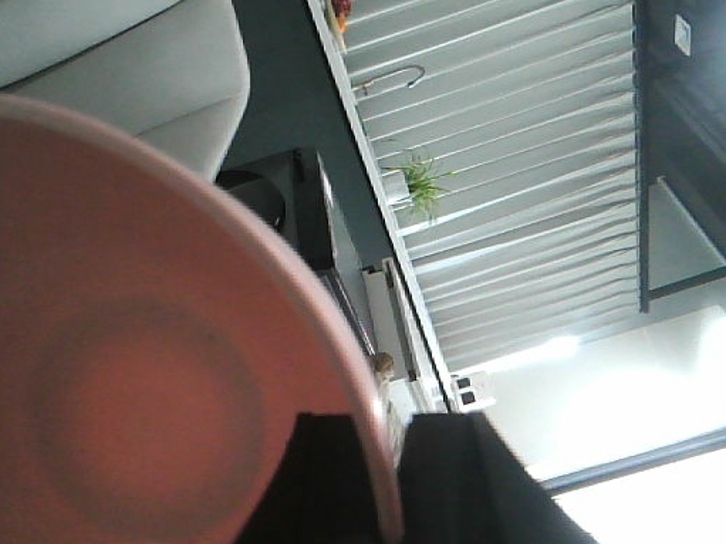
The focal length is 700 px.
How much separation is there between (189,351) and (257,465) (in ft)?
0.106

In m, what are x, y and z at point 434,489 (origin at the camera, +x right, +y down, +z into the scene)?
(0.010, 0.029, 0.094)

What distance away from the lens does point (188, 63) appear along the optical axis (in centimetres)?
103.3

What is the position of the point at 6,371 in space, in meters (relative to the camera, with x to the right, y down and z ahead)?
(-0.088, 0.024, 0.175)

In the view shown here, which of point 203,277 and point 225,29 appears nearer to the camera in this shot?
point 203,277

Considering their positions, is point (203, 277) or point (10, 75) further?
point (10, 75)

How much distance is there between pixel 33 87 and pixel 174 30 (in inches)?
8.20

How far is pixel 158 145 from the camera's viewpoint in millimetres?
1043

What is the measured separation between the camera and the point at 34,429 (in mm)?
179

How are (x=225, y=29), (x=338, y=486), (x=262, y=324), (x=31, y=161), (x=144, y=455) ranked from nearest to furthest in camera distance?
1. (x=338, y=486)
2. (x=31, y=161)
3. (x=262, y=324)
4. (x=144, y=455)
5. (x=225, y=29)

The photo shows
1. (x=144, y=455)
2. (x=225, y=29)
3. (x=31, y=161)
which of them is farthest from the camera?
(x=225, y=29)

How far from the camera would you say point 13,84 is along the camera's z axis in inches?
38.56

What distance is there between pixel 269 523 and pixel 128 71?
1.026 m

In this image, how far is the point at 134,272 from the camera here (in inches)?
6.47

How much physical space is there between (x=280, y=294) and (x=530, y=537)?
0.247 ft

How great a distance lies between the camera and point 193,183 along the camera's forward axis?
0.384 feet

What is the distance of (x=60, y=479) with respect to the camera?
18.0cm

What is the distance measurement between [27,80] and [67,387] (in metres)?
0.939

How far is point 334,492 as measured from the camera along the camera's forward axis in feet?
0.306

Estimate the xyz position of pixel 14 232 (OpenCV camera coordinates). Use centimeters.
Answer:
(-7.6, -0.9, 15.5)

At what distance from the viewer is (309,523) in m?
0.087

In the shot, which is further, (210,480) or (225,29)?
(225,29)
